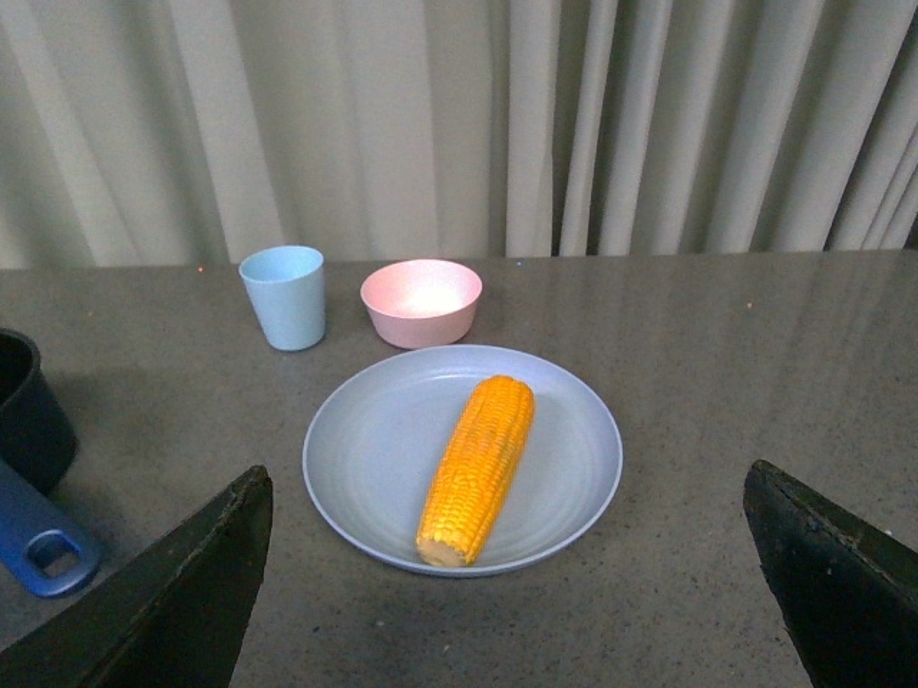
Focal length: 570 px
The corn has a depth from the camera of 0.354 m.
